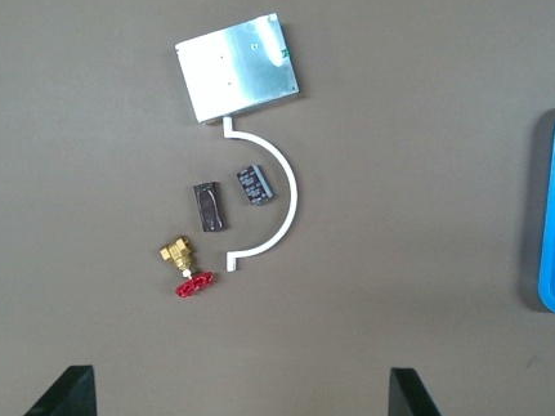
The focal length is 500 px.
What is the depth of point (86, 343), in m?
0.689
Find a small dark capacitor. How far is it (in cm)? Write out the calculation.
Location: (255, 186)
Edge pixels: (246, 167), (265, 204)
Apparent size = sqrt((265 - 246)**2 + (204 - 167)**2) = 42 px
Real size ~ 5.2 cm
Distance from the camera = focal length * real size / apparent size = 500 * 5.2 / 42 = 61.9 cm
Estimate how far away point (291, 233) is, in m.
0.661
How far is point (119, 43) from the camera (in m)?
0.649
